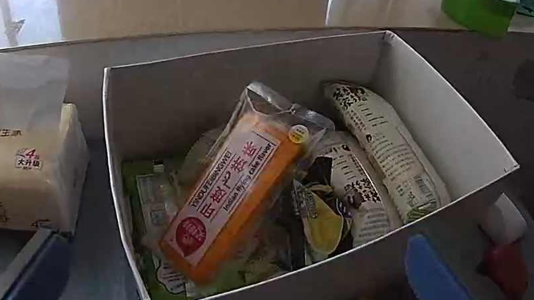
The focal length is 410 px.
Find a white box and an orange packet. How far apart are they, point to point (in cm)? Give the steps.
White box: pixel (157, 105), depth ≈ 35.0 cm
Orange packet: pixel (272, 138), depth ≈ 32.6 cm
Offset in the image plane ≈ 10.1 cm
Depth offset = 35.0 - 32.6 = 2.4 cm
Straight-line distance = √(offset in the image plane² + depth offset²) = √(10.1² + 2.4²) = 10.4 cm
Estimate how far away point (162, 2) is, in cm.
41.1
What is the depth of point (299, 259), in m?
0.285
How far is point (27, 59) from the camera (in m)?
0.284
